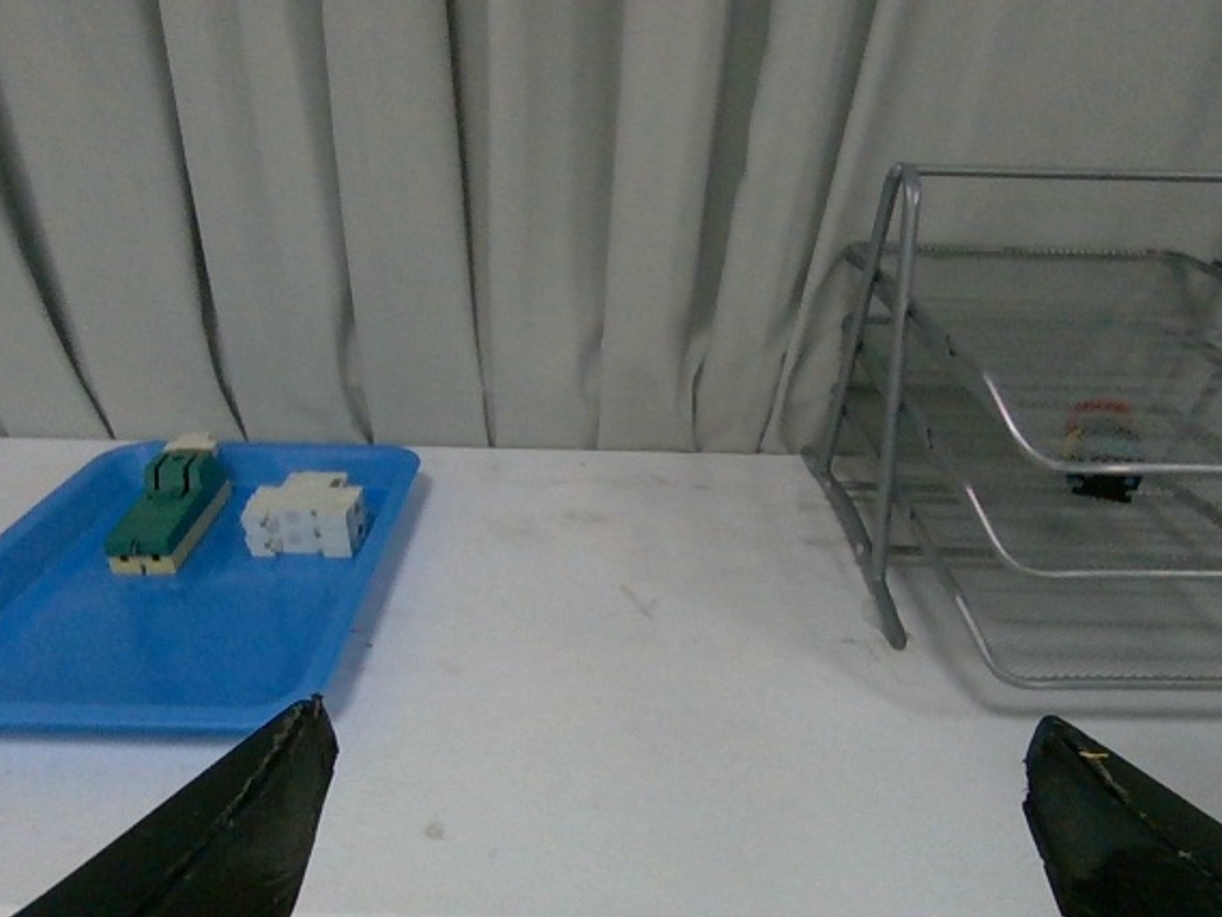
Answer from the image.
The distance separating the blue tray at (97, 621) and the green-topped block at (168, 507) is roughly 0.10 m.
The width of the white block at (306, 518) is 0.08 m.
The green-topped block at (168, 507) has a width of 0.05 m.
